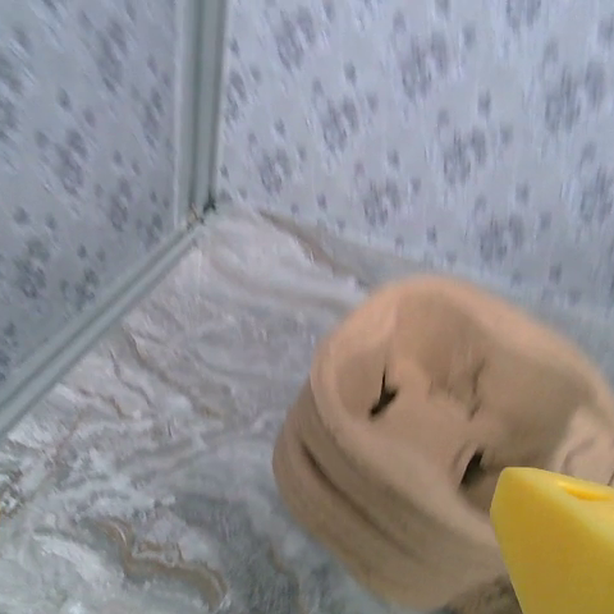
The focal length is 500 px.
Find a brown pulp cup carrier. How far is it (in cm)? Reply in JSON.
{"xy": [438, 386], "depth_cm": 23.6}
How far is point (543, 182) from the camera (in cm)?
42.8
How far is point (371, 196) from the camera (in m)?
0.502
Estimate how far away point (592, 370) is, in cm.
19.8
